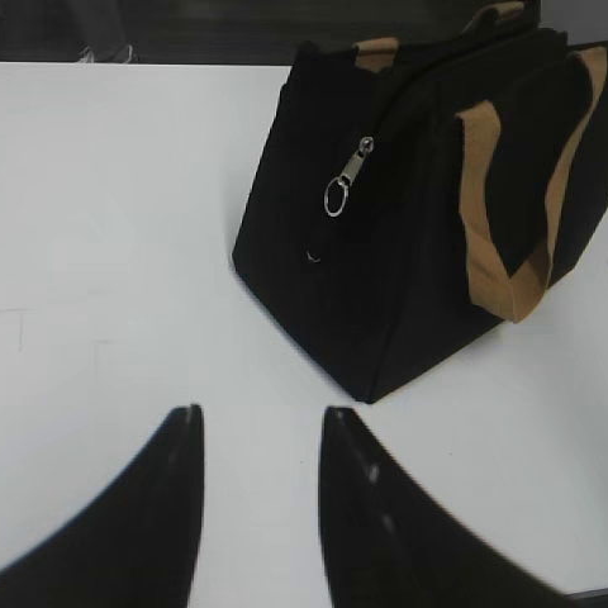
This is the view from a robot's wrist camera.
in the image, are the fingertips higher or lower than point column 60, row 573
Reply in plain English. In the image, the fingertips appear higher than point column 60, row 573.
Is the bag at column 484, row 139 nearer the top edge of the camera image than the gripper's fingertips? Yes.
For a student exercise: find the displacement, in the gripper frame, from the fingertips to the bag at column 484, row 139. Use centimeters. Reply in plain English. 10.3 cm right, 3.5 cm up and 19.0 cm forward in the gripper frame.
